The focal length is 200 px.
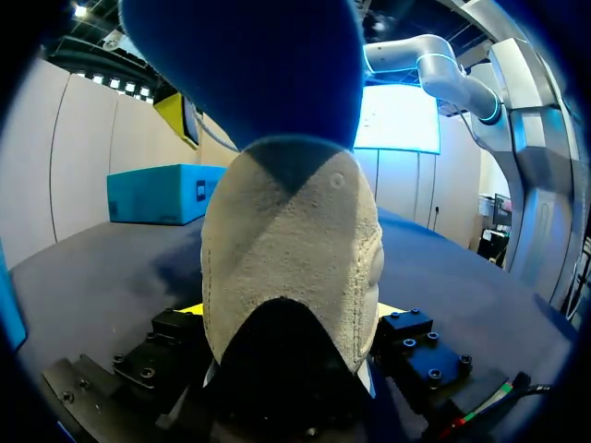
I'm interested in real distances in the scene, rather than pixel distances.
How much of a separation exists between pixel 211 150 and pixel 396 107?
2426 mm

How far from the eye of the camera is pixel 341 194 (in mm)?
73

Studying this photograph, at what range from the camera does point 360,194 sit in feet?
0.248

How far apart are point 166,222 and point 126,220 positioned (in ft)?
0.528

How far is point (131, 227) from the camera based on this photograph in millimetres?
359

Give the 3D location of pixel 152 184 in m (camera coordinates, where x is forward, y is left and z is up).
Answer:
(0.366, 0.332, 0.099)

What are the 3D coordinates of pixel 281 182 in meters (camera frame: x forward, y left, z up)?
(0.071, 0.005, 0.016)

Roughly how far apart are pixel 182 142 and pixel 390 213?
2.749 metres

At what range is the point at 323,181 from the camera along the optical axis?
72 millimetres

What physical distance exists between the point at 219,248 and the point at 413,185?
95.78 inches

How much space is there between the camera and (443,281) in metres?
0.193

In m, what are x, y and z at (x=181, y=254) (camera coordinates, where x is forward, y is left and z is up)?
(0.255, 0.167, -0.042)

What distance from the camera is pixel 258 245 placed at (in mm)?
70

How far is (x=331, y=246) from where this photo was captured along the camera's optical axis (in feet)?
0.230

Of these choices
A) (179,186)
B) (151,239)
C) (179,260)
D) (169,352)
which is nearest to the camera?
(169,352)

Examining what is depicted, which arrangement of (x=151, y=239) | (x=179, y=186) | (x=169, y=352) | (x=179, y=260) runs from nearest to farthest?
(x=169, y=352)
(x=179, y=260)
(x=151, y=239)
(x=179, y=186)

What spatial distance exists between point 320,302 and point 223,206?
5.3 centimetres

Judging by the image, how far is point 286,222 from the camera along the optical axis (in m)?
0.070

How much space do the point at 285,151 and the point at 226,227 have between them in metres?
0.037

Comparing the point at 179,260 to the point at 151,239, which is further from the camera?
the point at 151,239

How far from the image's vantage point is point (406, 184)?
78.15 inches

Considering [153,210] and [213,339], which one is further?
[153,210]

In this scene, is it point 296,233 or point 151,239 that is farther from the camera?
point 151,239
